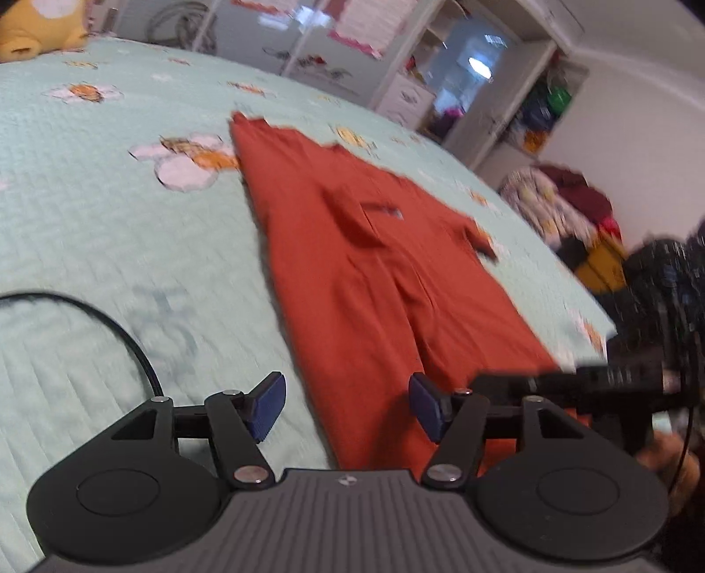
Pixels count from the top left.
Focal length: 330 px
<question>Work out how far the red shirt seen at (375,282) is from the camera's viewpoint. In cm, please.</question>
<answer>25.6cm</answer>
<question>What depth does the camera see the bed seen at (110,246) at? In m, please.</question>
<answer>0.173m</answer>
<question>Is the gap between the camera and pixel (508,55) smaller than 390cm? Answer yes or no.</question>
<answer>Yes</answer>
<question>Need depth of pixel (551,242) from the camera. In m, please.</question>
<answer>1.364m</answer>
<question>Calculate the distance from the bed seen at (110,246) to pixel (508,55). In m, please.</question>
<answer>3.493m</answer>
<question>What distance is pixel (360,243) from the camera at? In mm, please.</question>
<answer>294mm</answer>
